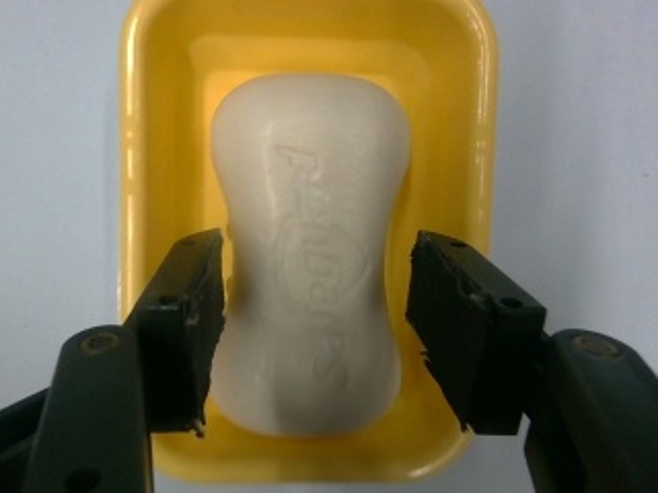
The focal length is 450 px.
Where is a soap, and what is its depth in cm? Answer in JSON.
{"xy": [311, 128], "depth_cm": 8.5}
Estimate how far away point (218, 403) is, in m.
0.108
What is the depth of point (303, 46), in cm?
12.4
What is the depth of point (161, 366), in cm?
6.9
